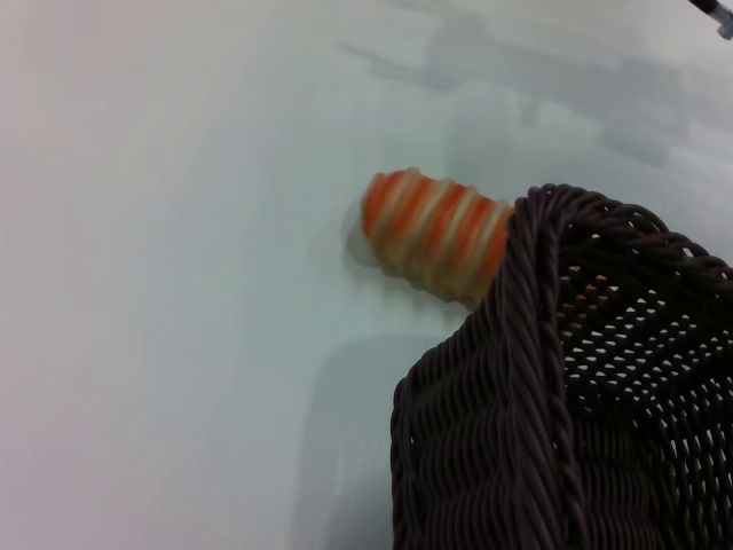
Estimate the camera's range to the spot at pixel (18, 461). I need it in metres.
~0.345 m

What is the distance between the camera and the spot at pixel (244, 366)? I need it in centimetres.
~37.9 cm

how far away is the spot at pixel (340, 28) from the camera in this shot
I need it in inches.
~21.0 in

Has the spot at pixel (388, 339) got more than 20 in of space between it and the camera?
no

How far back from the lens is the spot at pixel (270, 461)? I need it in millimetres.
~354 mm

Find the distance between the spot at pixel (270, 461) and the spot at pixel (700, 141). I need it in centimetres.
~38.8 cm

